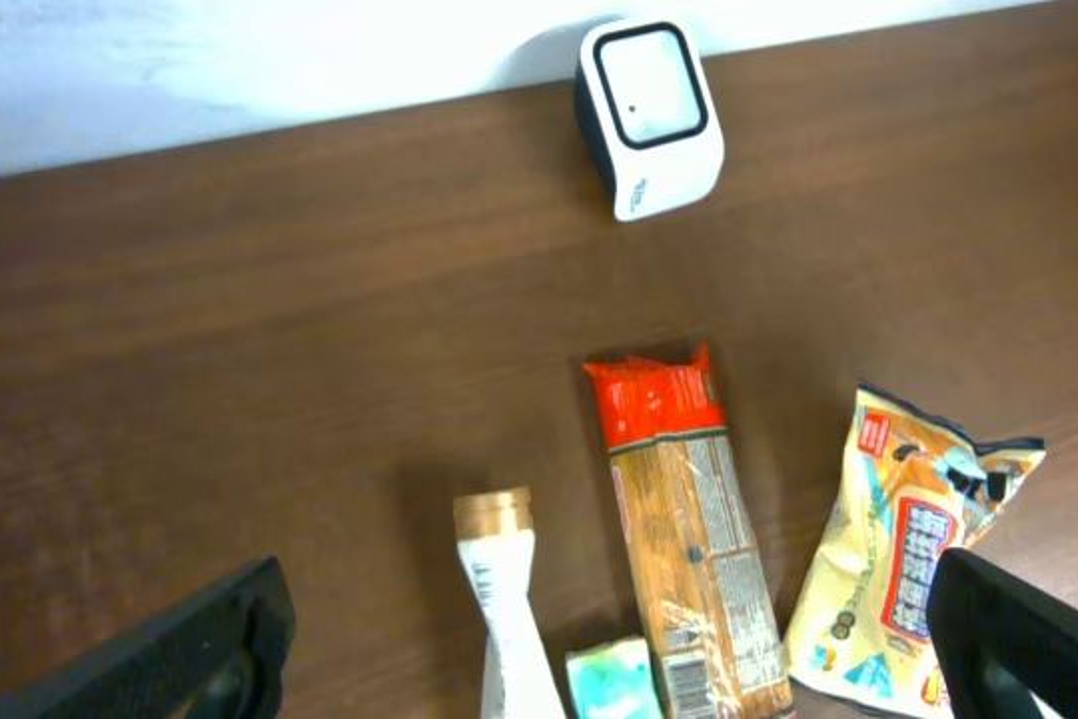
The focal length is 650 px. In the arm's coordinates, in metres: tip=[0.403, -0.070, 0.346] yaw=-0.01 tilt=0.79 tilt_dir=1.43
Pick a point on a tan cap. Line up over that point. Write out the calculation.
Tan cap: at (490, 512)
Where the gripper would land: (537, 583)
Gap right in the image ≈ -0.031 m
Gap up in the image ≈ 0.041 m
Image right, in the arm's axes = (cos(yaw), sin(yaw)) = (cos(-0.01), sin(-0.01)) = (1.000, -0.010)
Image up, in the arm's axes = (-sin(yaw), cos(yaw)) = (0.010, 1.000)
Move = gap right × image right + gap up × image up = -0.031 × (1.000, -0.010) + 0.041 × (0.010, 1.000) = (-0.031, 0.041) m
New position = tip + move = (0.403, -0.070) + (-0.031, 0.041) = (0.372, -0.029) m
Length of the move = √((-0.031)² + 0.041²) = 0.051 m
Lined up before the move (within 0.02 m)? 0.051 ≥ 0.02, so no
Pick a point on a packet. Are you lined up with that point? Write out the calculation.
Packet: at (685, 522)
Where the gripper would land: (537, 583)
Gap right in the image ≈ 0.093 m
Gap up in the image ≈ 0.039 m
Image right, in the arm's axes = (cos(yaw), sin(yaw)) = (cos(-0.01), sin(-0.01)) = (1.000, -0.010)
Image up, in the arm's axes = (-sin(yaw), cos(yaw)) = (0.010, 1.000)
Move = gap right × image right + gap up × image up = 0.093 × (1.000, -0.010) + 0.039 × (0.010, 1.000) = (0.093, 0.038) m
New position = tip + move = (0.403, -0.070) + (0.093, 0.038) = (0.496, -0.032) m
Length of the move = √(0.093² + 0.038²) = 0.100 m
Lined up (within 0.02 m)? 0.100 ≥ 0.02, so no
